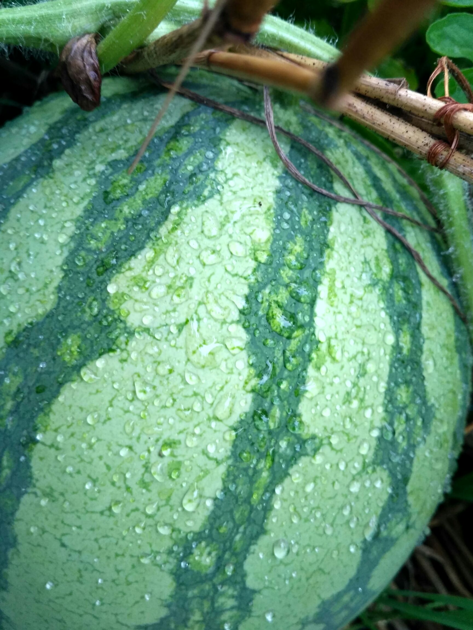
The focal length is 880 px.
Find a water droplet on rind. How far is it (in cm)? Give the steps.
Pixel: (283, 321)
Endpoints: (268, 307), (297, 336)
Apparent size = √((297 - 268)² + (336 - 307)²) = 41 px
Real size ≈ 1.4 cm
Distance = focal length · real size / apparent size = 880 · 1.4 / 41 = 30.0 cm
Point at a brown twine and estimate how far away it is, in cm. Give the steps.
Pixel: (317, 188)
Endpoints: (150, 72), (466, 319)
Apparent size = √((466 - 150)² + (319 - 72)²) = 401 px
Real size ≈ 15.5 cm
Distance = focal length · real size / apparent size = 880 · 15.5 / 401 = 34.0 cm
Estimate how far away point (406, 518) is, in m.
0.348
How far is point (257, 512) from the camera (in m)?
0.310
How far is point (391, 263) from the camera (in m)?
0.339
